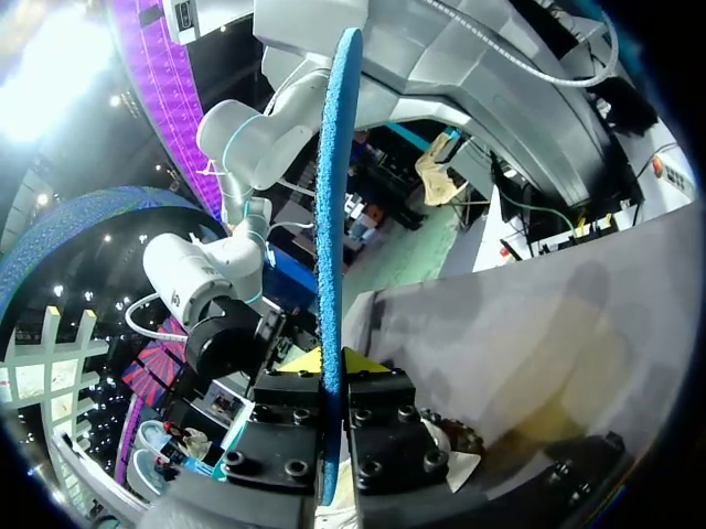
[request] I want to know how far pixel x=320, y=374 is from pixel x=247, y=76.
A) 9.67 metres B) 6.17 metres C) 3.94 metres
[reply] B
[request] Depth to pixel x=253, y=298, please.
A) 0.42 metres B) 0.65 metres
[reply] A
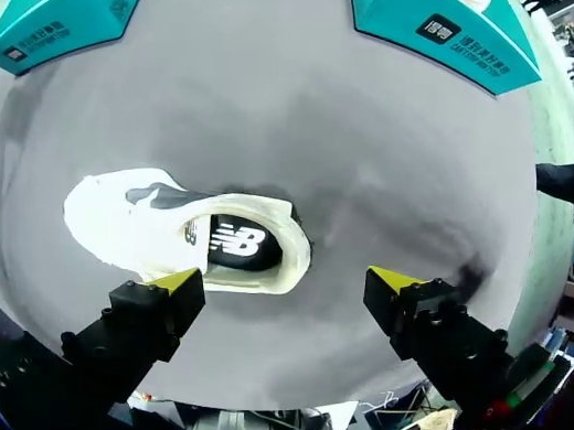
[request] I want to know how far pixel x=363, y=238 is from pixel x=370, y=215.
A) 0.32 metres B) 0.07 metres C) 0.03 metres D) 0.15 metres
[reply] C
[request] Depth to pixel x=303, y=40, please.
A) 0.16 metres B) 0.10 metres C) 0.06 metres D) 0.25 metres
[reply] D
